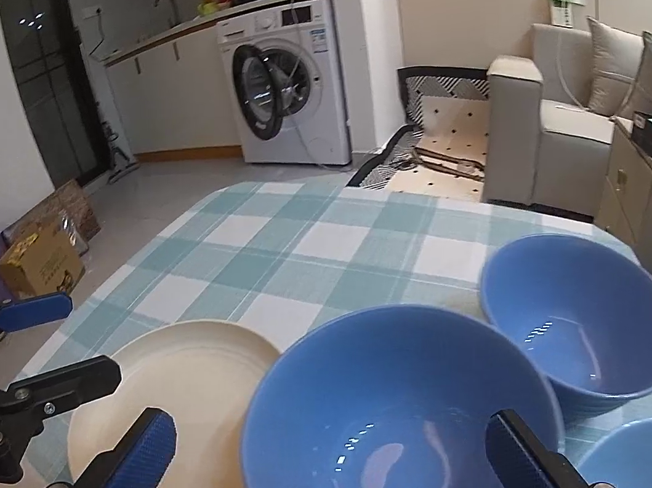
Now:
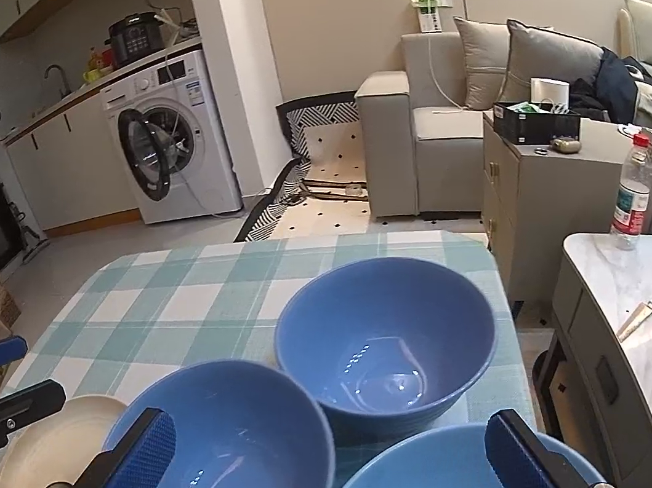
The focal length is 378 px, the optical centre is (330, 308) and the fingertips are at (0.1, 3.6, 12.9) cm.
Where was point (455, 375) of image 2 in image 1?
[634, 373]
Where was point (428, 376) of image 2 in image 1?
[602, 368]
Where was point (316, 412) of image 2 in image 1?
[539, 378]
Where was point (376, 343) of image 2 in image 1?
[558, 322]
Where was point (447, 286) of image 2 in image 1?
[632, 282]
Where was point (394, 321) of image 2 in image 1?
[576, 304]
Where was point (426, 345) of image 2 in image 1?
[603, 337]
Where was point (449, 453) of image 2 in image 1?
[637, 446]
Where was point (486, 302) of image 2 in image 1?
out of view
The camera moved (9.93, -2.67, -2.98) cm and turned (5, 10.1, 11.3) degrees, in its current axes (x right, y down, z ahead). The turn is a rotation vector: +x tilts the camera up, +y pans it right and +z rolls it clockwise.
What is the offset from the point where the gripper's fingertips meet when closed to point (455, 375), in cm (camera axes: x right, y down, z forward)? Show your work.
Same point in image 1: (634, 373)
Lens distortion: too large to triangulate
Depth by eye ≈ 28.7 cm
Right of the camera ≈ 9.9 cm
Down from the camera ≈ 5.4 cm
From the fingertips = (right, down, depth) - fingertips = (9.9, 5.4, 28.7) - (0.1, 3.6, 12.9) = (9.8, 1.8, 15.8) cm
Would closing now pinch that exact spot? no
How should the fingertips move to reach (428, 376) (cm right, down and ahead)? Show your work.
Same point in image 1: (602, 368)
Lens distortion: too large to triangulate
Depth by eye ≈ 31.6 cm
Right of the camera ≈ 8.5 cm
Down from the camera ≈ 5.9 cm
From the fingertips = (right, down, depth) - fingertips = (8.5, 5.9, 31.6) - (0.1, 3.6, 12.9) = (8.4, 2.3, 18.7) cm
Would closing now pinch that exact spot? no
